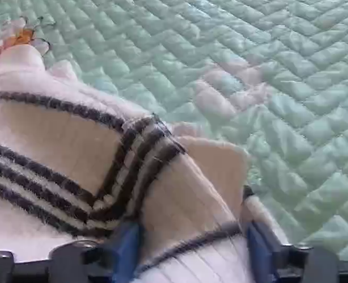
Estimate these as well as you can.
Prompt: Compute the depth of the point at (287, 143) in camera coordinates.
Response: 7.9 in

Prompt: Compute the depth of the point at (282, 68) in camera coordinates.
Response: 9.7 in

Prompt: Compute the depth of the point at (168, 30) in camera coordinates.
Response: 13.0 in

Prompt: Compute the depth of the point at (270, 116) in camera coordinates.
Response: 8.6 in

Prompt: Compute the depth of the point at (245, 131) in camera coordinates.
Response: 8.5 in

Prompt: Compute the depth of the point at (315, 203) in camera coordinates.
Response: 6.7 in

